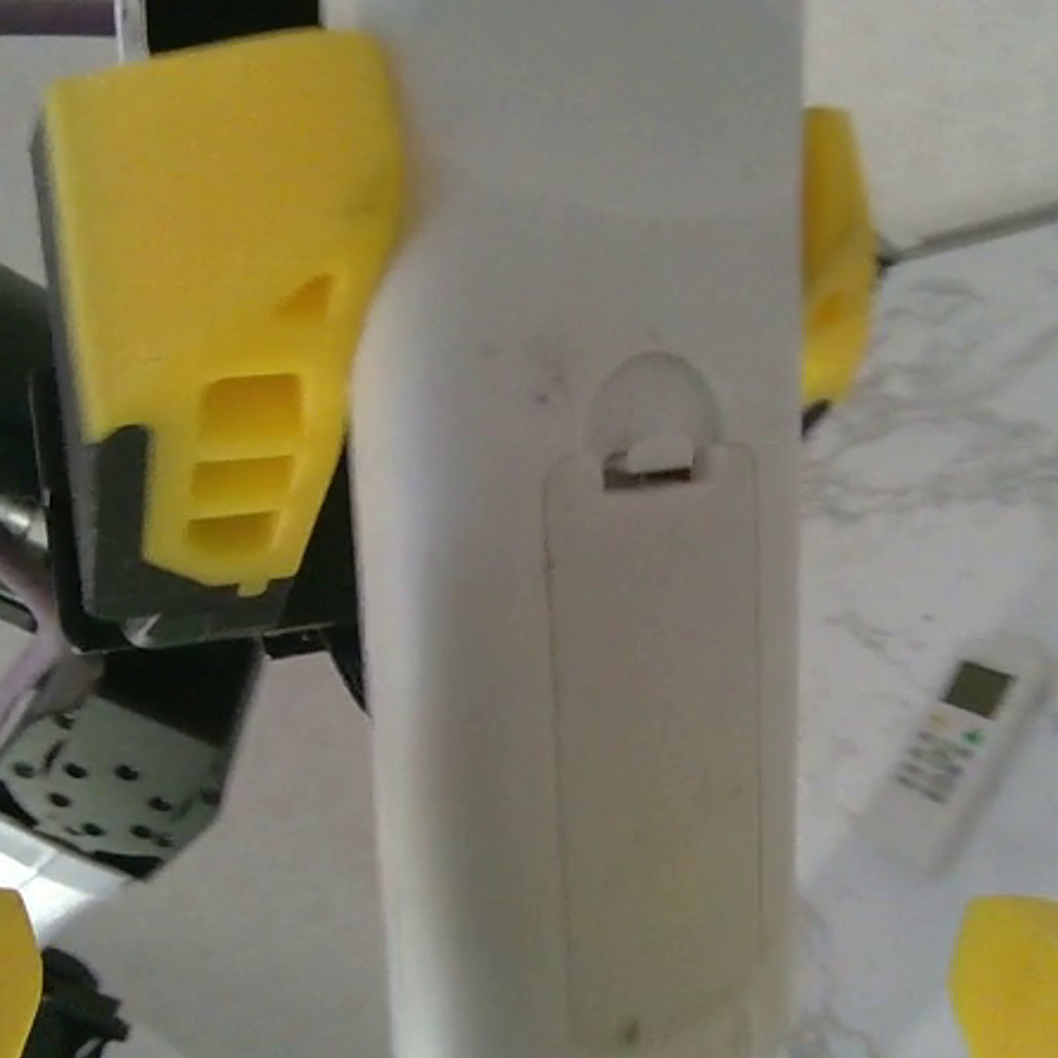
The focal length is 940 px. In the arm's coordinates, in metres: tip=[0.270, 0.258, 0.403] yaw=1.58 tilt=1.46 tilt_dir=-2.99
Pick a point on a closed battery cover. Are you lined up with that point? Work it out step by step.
Closed battery cover: pixel (663, 736)
Going straight down, the gripper lands at: (494, 937)
Error right in the image ≈ 0.022 m
Error up in the image ≈ 0.012 m
Image right, in the arm's axes = (cos(yaw), sin(yaw)) = (cos(1.58), sin(1.58)) = (-0.009, 1.000)
Image up, in the arm's axes = (-sin(yaw), cos(yaw)) = (-1.000, -0.009)
Move = error right × image right + error up × image up = 0.022 × (-0.009, 1.000) + 0.012 × (-1.000, -0.009) = (-0.012, 0.022) m
Goal = tip + move = (0.270, 0.258) + (-0.012, 0.022) = (0.258, 0.280) m
Length of the move = √((-0.012)² + 0.022²) = 0.025 m
Lined up (within 0.02 m)? 0.025 ≥ 0.02, so no
